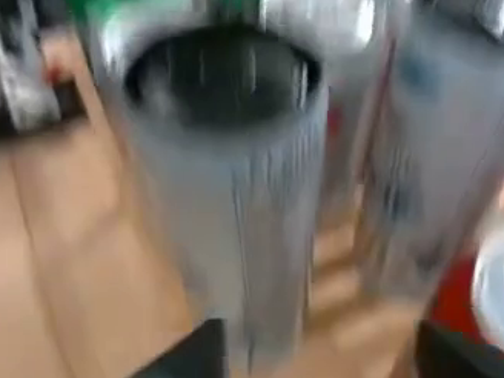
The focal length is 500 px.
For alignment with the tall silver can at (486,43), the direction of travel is right.
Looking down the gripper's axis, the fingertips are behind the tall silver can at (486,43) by six centimetres.
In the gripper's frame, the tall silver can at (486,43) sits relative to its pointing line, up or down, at six centimetres up.
